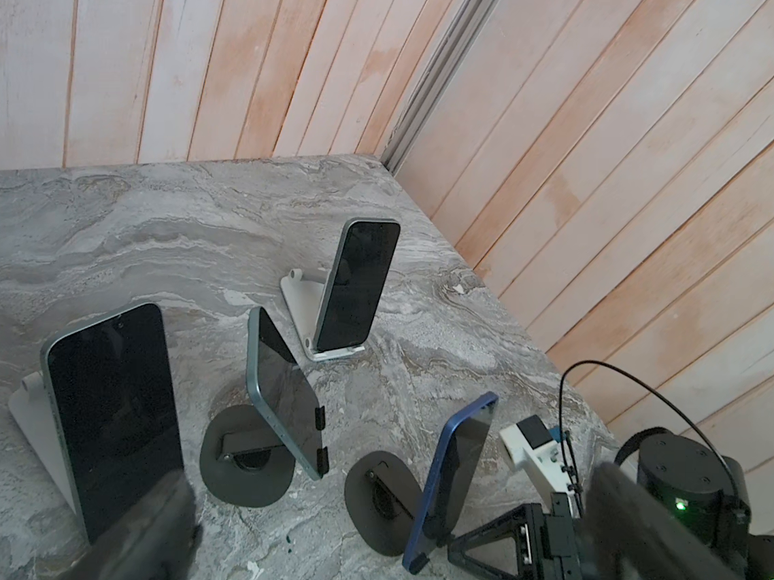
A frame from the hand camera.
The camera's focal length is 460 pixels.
Sorting detections by x descending, would the white stand near <33, 430> come after or before an object sitting exactly at the image centre?
A. before
B. after
B
If the image were cropped to keep only x < width / 2, would the part of the white stand near <33, 430> be cut out?
A. no
B. yes
A
